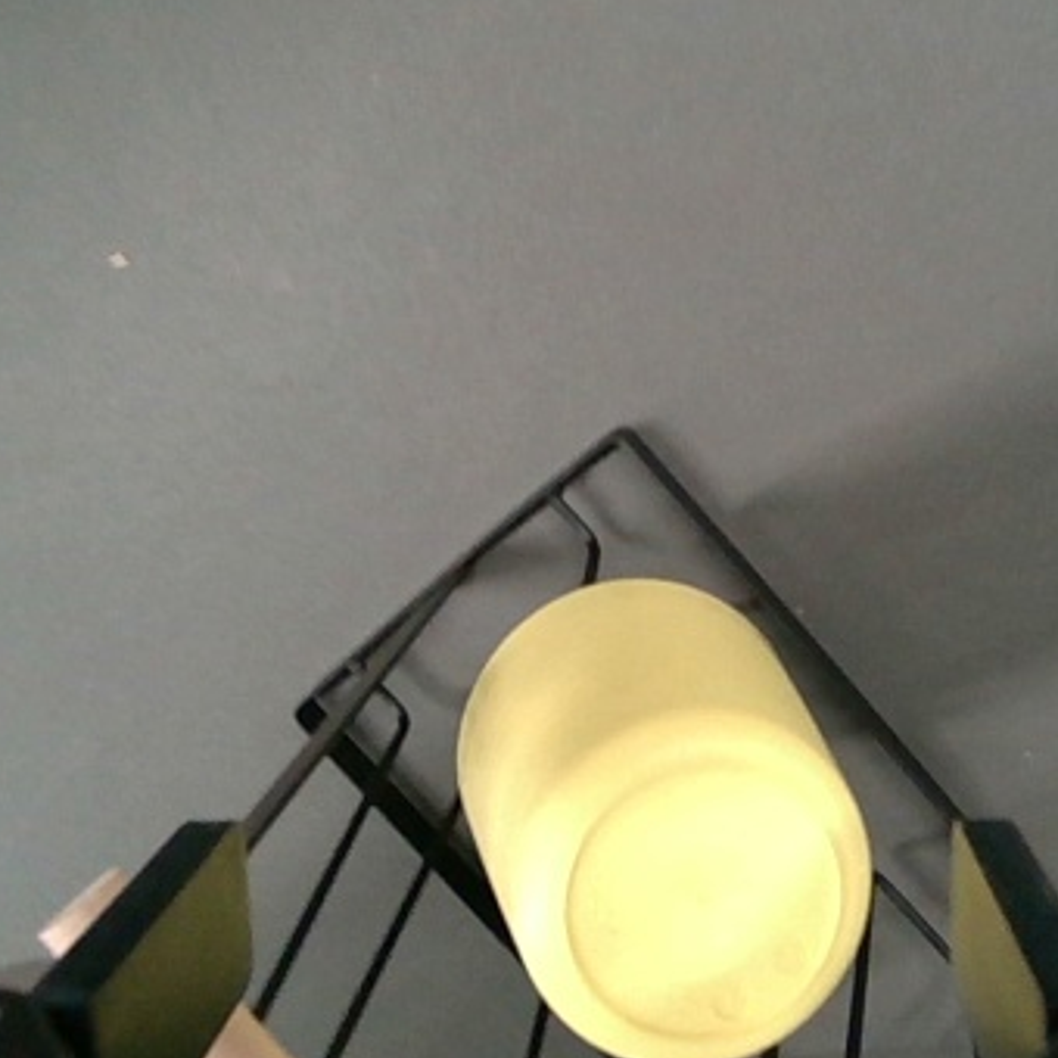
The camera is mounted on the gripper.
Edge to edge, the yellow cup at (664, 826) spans 2.2 inches.
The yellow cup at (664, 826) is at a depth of 7.0 inches.
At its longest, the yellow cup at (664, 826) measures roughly 3.4 inches.
